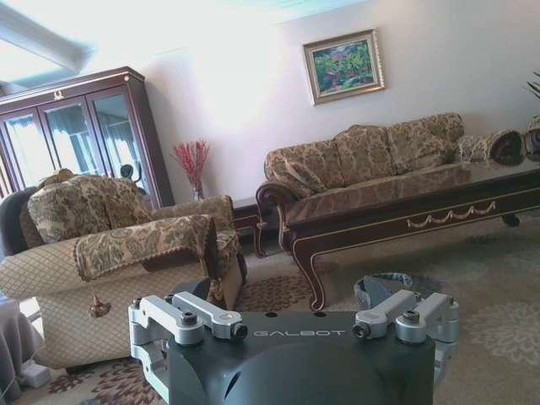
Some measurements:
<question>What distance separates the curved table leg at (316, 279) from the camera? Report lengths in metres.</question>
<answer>1.79 metres</answer>
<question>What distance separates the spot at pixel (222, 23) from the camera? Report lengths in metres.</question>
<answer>3.58 metres</answer>
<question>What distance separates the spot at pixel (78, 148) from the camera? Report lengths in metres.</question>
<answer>3.43 metres</answer>
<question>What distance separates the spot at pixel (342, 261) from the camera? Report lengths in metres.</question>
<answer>2.50 metres</answer>
